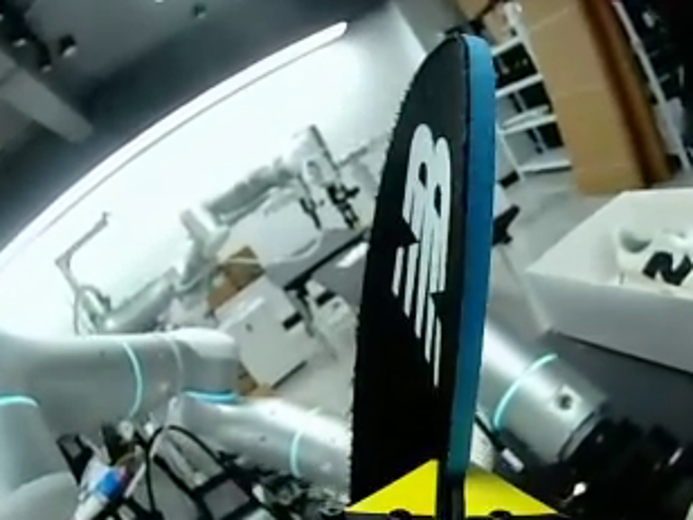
is the surface at x=516, y=354 nearer to camera compared to the surface at x=525, y=41
Reply YES or NO.
Answer: YES
Estimate how far from the lens the surface at x=154, y=199 is.
Answer: 449 cm
Out of the surface at x=239, y=309 and the surface at x=556, y=136, which one is the farther away?
Answer: the surface at x=556, y=136
From the camera, how far is the surface at x=223, y=111?
Answer: 457 cm
Tell me the distance between the camera and the surface at x=172, y=127.
Answer: 444 cm
How far apart are the surface at x=154, y=199 and the surface at x=172, y=127 in real space, point to point?
Answer: 72 cm
How far would I have to move to get from the surface at x=239, y=309 to the surface at x=525, y=41 in a straight line?
Answer: 333 cm
Give an estimate of the distance between the surface at x=223, y=111 and the surface at x=516, y=354.
Answer: 464 cm
